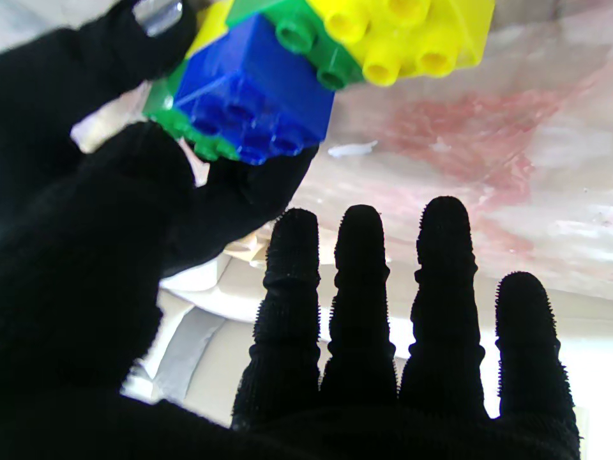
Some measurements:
Input: Suppose the picture is shown in a mirror. Does the yellow brick at <408, 39> then appear on the left?
Output: yes
Input: Is the yellow brick at <408, 39> most distant from the right or left edge of the photo?
Output: left
